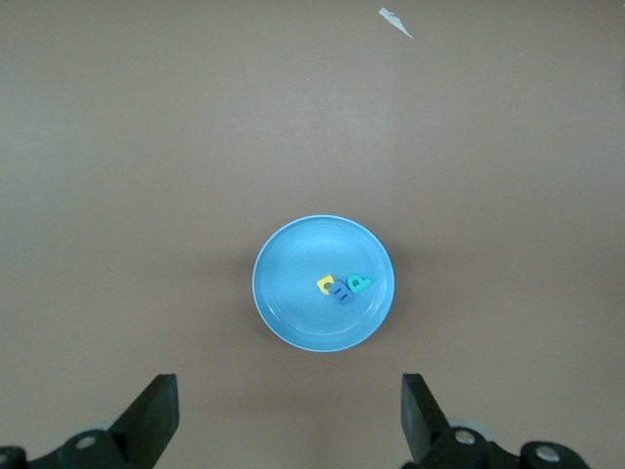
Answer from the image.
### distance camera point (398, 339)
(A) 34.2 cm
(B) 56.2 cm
B

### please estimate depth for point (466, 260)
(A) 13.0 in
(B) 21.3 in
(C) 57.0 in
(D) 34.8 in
B

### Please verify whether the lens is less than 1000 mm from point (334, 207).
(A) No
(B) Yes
B

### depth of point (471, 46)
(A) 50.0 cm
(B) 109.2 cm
A

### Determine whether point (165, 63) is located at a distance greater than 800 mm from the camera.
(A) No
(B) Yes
A

